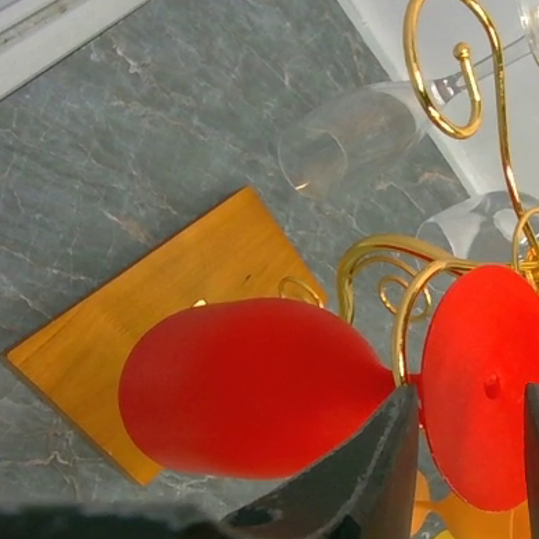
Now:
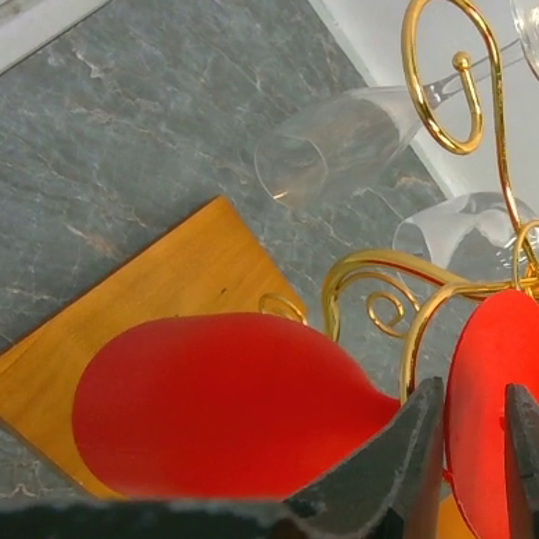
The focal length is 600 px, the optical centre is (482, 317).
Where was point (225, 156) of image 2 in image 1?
[254, 149]
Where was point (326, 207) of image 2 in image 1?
[350, 200]
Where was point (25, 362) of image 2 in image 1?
[62, 337]
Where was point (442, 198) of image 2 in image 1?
[465, 195]
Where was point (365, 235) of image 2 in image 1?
[387, 228]
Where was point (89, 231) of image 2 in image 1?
[123, 217]
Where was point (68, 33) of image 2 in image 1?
[109, 31]
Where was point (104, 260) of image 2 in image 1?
[137, 244]
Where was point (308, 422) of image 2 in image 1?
[311, 387]
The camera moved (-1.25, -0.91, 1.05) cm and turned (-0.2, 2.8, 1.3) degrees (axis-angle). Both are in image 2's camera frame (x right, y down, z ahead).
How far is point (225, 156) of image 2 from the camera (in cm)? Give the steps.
Match in image 1: (254, 149)
Lens distortion: small
Without the rotation = (254, 149) rotated by (0.2, -2.8, -1.3) degrees = (216, 149)
Parallax in x = 216 - 225 = -9 px, too small to triangulate
Depth ~ 49.3 cm
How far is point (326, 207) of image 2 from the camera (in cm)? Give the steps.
Match in image 1: (350, 200)
Lens distortion: small
Without the rotation = (350, 200) rotated by (0.2, -2.8, -1.3) degrees = (316, 200)
Parallax in x = 316 - 326 = -10 px
Pixels from centre = 316 - 482 = -166 px
Depth = (focal length * move right - pixels from centre * move ahead) / parallax = (600 * (-1.25) - (-166) * 1.05) / (-10) = (-750 - (-174.3)) / (-10) = -575.7 / (-10) = 57.6 cm
